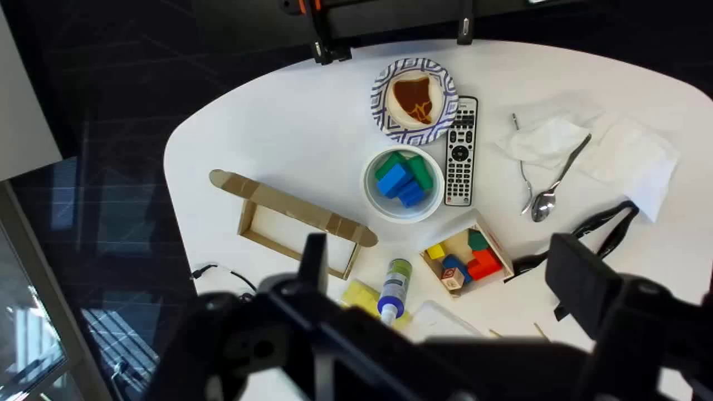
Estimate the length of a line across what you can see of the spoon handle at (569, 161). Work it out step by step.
Actual size: about 11.7 cm
Edge pixels: (549, 190), (590, 133)
Size in pixels = sqrt((590 - 549)^2 + (190 - 133)^2) = 70 px
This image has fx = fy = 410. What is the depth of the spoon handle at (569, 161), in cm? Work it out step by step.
Distance = focal length * actual size / size in pixels = 410 * 11.7 / 70 = 68.5 cm
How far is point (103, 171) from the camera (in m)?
1.97
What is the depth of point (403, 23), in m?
0.66
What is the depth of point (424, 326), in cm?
90.1
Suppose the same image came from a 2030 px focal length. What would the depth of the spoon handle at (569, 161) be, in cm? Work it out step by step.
Distance = focal length * actual size / size in pixels = 2030 * 11.7 / 70 = 339.3 cm
